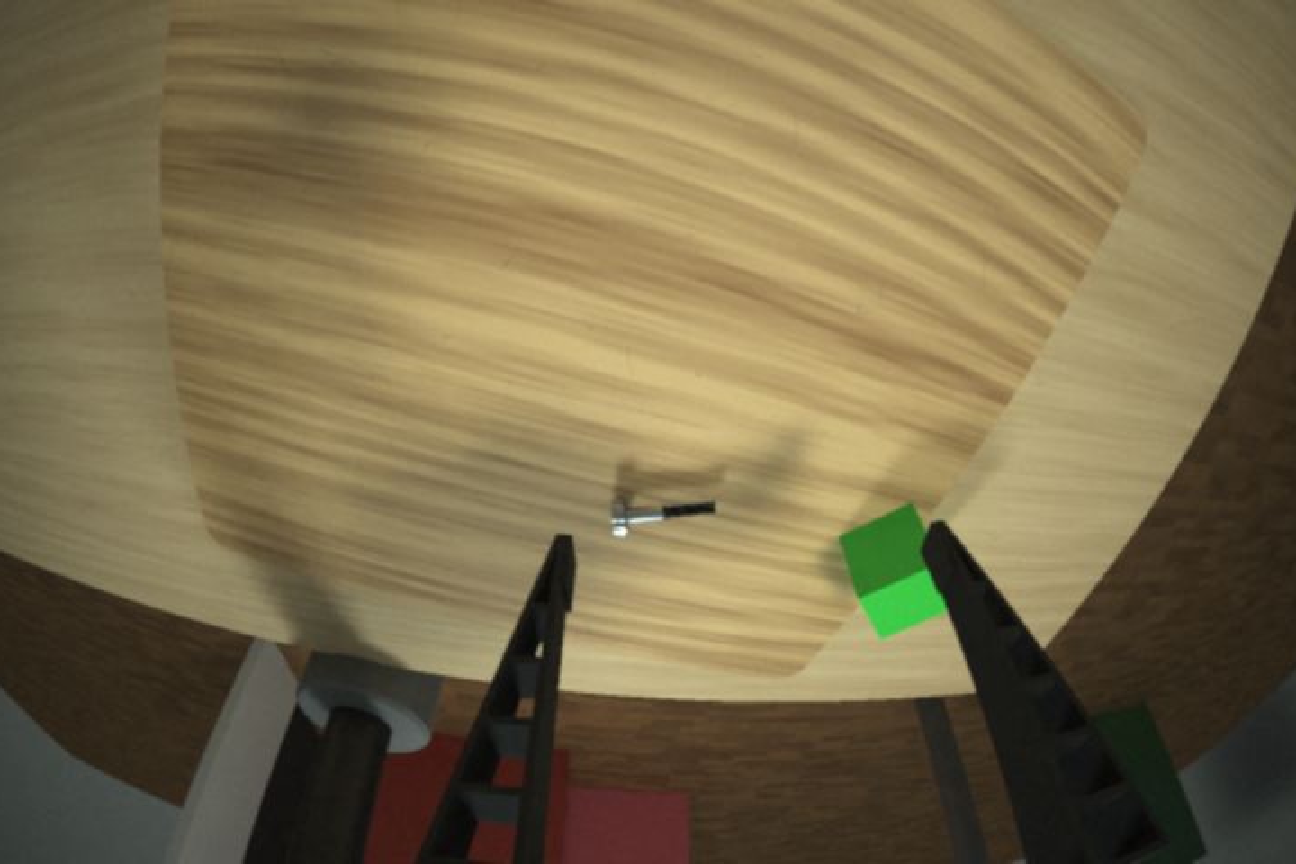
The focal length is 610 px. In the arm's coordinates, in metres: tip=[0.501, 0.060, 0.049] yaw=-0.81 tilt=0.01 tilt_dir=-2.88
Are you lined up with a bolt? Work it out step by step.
Bolt: pixel (652, 512)
Going straight down, the gripper lands at: (727, 391)
Gap right in the picture ≈ -0.027 m
Gap up in the picture ≈ -0.046 m
Picture right, in the arm's axes = (cos(yaw), sin(yaw)) = (cos(-0.81), sin(-0.81)) = (0.689, -0.724)
Picture up, in the arm's axes = (-sin(yaw), cos(yaw)) = (0.724, 0.689)
Move = gap right × picture right + gap up × picture up = -0.027 × (0.689, -0.724) + (-0.046) × (0.724, 0.689) = (-0.052, -0.012) m
Goal = tip + move = (0.501, 0.060) + (-0.052, -0.012) = (0.449, 0.048) m
Distance to move = √((-0.052)² + (-0.012)²) = 0.053 m
Lined up (within 0.02 m)? 0.053 ≥ 0.02, so no
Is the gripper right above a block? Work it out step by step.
Block: pixel (891, 571)
Going straight down, the gripper lands at: (727, 391)
Gap right in the picture ≈ 0.064 m
Gap up in the picture ≈ -0.063 m
Picture right, in the arm's axes = (cos(yaw), sin(yaw)) = (cos(-0.81), sin(-0.81)) = (0.689, -0.724)
Picture up, in the arm's axes = (-sin(yaw), cos(yaw)) = (0.724, 0.689)
Move = gap right × picture right + gap up × picture up = 0.064 × (0.689, -0.724) + (-0.063) × (0.724, 0.689) = (-0.002, -0.090) m
Goal = tip + move = (0.501, 0.060) + (-0.002, -0.090) = (0.499, -0.030) m
Distance to move = √((-0.002)² + (-0.090)²) = 0.090 m
Lined up (within 0.02 m)? 0.090 ≥ 0.02, so no
